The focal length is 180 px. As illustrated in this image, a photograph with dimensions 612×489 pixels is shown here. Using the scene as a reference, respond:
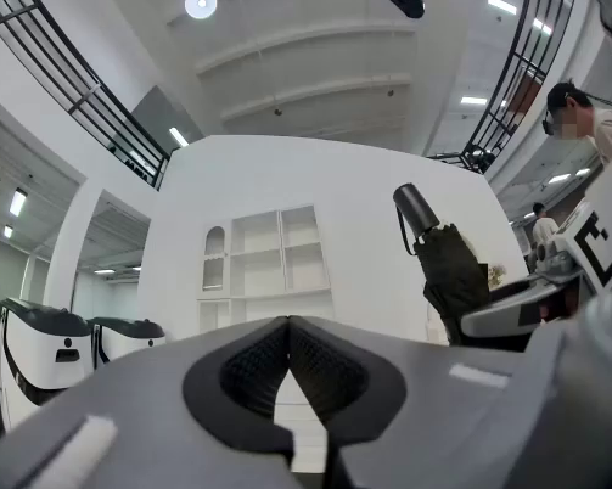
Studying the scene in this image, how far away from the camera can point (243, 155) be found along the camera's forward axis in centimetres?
208.4

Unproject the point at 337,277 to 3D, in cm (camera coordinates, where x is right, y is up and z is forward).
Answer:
(24.2, -25.6, 139.6)

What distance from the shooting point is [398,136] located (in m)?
5.007

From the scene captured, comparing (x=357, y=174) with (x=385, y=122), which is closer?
(x=357, y=174)

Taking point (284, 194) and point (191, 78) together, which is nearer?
point (284, 194)

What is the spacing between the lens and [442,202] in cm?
148.6

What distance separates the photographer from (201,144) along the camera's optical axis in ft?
7.874

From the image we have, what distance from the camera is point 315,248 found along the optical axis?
140.2 centimetres

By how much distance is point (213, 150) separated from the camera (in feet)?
7.398

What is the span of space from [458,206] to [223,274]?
6.943 ft

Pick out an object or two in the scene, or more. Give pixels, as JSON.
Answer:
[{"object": "umbrella", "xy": [453, 274]}]

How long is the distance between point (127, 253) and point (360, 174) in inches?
215.86

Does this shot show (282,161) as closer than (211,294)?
No

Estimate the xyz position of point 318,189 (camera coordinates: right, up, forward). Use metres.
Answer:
(0.121, 0.532, 1.717)

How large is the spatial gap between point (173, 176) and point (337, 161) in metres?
2.348

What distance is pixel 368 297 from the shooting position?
4.305 feet

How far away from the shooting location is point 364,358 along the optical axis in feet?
0.224

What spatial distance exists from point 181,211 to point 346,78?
5.172 meters
